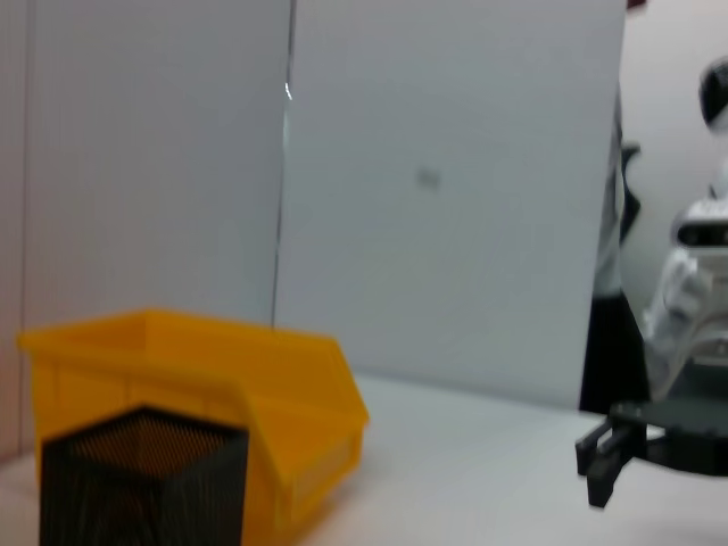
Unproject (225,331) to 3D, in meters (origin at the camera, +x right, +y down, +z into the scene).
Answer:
(-0.109, 0.046, 0.576)

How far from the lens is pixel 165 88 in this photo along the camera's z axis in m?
0.692

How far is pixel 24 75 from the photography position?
537 millimetres

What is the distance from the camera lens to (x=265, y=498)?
0.421 meters

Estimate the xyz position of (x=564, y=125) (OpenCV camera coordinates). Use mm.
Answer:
(239, -173, 801)

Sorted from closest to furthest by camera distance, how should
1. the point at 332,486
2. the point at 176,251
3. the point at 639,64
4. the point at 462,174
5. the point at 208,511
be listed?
the point at 208,511 < the point at 332,486 < the point at 176,251 < the point at 462,174 < the point at 639,64

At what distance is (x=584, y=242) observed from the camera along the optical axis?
2.652ft

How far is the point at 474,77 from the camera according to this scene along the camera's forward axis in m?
0.829

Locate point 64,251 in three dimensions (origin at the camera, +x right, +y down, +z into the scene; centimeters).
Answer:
(-24.7, -2.1, 59.2)

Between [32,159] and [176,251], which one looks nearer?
[32,159]

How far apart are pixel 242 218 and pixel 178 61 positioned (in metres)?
0.210

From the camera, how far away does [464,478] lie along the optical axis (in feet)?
1.948

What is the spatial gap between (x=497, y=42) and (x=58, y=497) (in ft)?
2.267

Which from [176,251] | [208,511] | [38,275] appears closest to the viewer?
[208,511]

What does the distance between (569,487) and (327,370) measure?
234 millimetres

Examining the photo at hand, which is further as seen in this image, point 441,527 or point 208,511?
point 441,527

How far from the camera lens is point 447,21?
835 millimetres

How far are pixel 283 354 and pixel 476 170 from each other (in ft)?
1.298

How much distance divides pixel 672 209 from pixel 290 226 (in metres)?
1.914

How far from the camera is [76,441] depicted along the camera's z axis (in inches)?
13.59

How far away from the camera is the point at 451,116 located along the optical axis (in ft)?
2.763

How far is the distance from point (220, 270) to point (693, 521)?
541 mm
